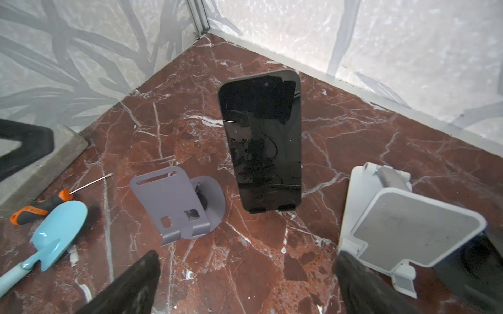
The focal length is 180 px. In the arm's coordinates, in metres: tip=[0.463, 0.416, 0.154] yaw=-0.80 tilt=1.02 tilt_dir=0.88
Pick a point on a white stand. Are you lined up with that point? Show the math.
White stand: pixel (403, 231)
Spot straight below the gripper: (263, 266)
Gap right in the picture ~ 0.123 m
Gap up in the picture ~ 0.021 m
Picture right, in the arm's axes = (cos(yaw), sin(yaw)) = (cos(-0.80), sin(-0.80)) = (0.697, -0.717)
Picture up, in the arm's axes = (-sin(yaw), cos(yaw)) = (0.717, 0.697)
Move = gap right * picture right + gap up * picture up = 0.123 * (0.697, -0.717) + 0.021 * (0.717, 0.697) = (0.101, -0.074) m
Target = tip + move = (0.463, 0.416) + (0.101, -0.074) = (0.564, 0.342) m
Distance to move = sqrt(0.101**2 + (-0.074)**2) = 0.125 m
Lined up (within 0.02 m)? 0.125 >= 0.02, so no
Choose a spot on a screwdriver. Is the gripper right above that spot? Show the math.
Screwdriver: pixel (40, 203)
Spot straight below the gripper: (263, 266)
Gap right in the picture ~ -0.350 m
Gap up in the picture ~ 0.086 m
Picture right, in the arm's axes = (cos(yaw), sin(yaw)) = (cos(-0.80), sin(-0.80)) = (0.697, -0.717)
Picture up, in the arm's axes = (-sin(yaw), cos(yaw)) = (0.717, 0.697)
Move = gap right * picture right + gap up * picture up = -0.350 * (0.697, -0.717) + 0.086 * (0.717, 0.697) = (-0.182, 0.311) m
Target = tip + move = (0.463, 0.416) + (-0.182, 0.311) = (0.281, 0.727) m
Distance to move = sqrt((-0.182)**2 + 0.311**2) = 0.360 m
Lined up (within 0.02 m)? 0.360 >= 0.02, so no
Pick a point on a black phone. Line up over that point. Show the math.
Black phone: pixel (262, 144)
Spot straight below the gripper: (263, 266)
Gap right in the picture ~ 0.013 m
Gap up in the picture ~ 0.095 m
Picture right, in the arm's axes = (cos(yaw), sin(yaw)) = (cos(-0.80), sin(-0.80)) = (0.697, -0.717)
Picture up, in the arm's axes = (-sin(yaw), cos(yaw)) = (0.717, 0.697)
Move = gap right * picture right + gap up * picture up = 0.013 * (0.697, -0.717) + 0.095 * (0.717, 0.697) = (0.077, 0.057) m
Target = tip + move = (0.463, 0.416) + (0.077, 0.057) = (0.540, 0.473) m
Distance to move = sqrt(0.077**2 + 0.057**2) = 0.096 m
Lined up to begin with (within 0.02 m)? 0.096 >= 0.02, so no
